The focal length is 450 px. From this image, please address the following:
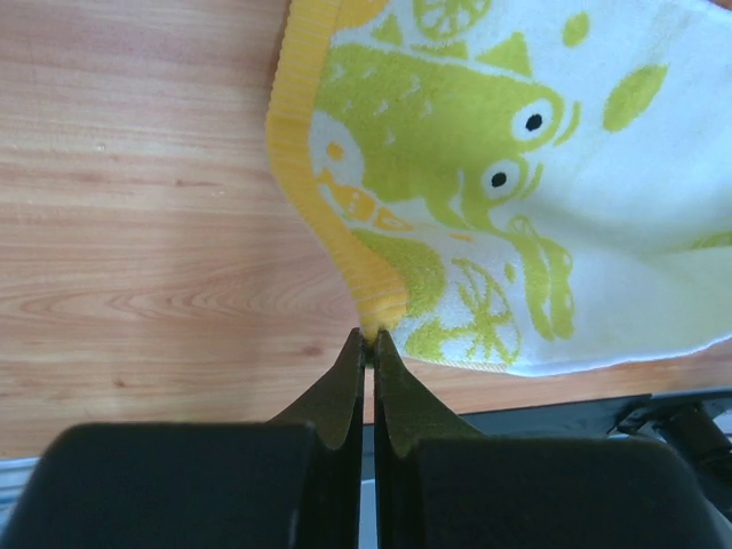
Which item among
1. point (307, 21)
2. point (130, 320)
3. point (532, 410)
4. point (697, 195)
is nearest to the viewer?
point (307, 21)

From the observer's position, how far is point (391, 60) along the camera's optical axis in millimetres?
196

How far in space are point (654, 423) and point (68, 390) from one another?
649 millimetres

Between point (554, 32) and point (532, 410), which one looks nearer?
point (554, 32)

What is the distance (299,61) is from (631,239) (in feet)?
0.815

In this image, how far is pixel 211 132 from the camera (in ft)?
0.652

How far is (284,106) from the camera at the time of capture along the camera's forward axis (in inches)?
7.62

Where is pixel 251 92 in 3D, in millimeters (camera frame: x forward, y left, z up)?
(191, 53, 80)

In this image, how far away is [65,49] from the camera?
16.5 centimetres

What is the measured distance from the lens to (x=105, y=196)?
0.208 metres

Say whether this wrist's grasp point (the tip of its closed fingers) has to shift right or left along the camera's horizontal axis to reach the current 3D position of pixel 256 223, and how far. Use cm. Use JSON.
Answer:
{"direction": "left", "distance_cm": 6.1}

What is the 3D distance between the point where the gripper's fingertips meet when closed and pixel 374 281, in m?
0.019

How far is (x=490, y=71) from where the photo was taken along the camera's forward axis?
21.1cm

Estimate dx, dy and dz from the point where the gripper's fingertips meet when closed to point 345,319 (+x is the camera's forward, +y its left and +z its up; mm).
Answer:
(163, 18, -9)

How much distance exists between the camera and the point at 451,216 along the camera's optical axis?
24.9 cm

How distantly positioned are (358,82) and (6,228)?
178 mm

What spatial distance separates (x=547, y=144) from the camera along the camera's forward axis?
246 mm

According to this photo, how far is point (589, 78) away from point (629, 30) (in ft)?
0.083

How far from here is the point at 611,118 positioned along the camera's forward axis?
24.4 cm

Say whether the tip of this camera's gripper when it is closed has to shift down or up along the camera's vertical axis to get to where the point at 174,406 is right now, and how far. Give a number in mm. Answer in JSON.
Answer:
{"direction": "down", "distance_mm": 78}

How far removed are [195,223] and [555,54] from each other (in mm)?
197

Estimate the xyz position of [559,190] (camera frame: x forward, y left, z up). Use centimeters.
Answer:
(27.1, -11.3, 5.3)

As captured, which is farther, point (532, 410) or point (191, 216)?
point (532, 410)

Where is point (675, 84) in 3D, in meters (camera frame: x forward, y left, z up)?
(0.238, -0.163, 0.105)

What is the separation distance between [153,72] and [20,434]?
292 millimetres

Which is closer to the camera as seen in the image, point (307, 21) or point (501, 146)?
point (307, 21)

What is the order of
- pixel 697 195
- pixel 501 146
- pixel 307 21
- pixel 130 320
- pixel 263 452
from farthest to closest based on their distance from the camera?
pixel 697 195 > pixel 130 320 > pixel 501 146 > pixel 307 21 > pixel 263 452
